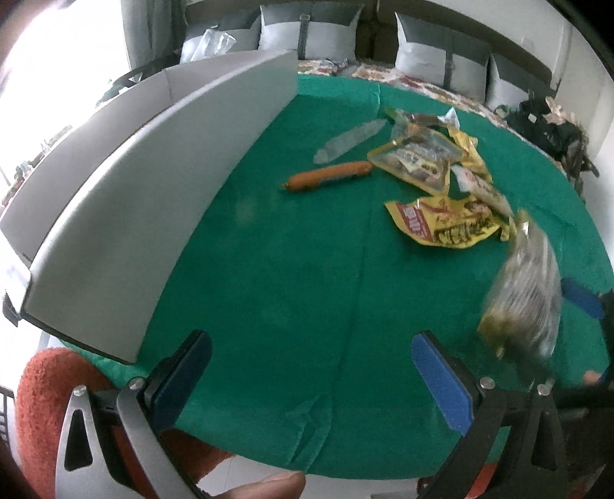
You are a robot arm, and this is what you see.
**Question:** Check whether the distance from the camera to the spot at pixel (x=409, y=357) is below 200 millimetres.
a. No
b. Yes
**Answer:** b. Yes

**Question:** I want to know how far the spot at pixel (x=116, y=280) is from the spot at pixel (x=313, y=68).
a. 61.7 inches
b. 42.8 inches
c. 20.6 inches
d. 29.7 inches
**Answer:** b. 42.8 inches

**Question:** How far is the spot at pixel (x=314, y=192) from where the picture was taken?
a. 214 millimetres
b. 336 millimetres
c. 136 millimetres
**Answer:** a. 214 millimetres

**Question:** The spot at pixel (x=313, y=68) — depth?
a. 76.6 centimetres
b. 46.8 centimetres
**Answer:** a. 76.6 centimetres

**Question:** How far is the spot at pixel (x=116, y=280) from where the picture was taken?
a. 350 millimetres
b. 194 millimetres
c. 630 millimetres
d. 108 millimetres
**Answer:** d. 108 millimetres

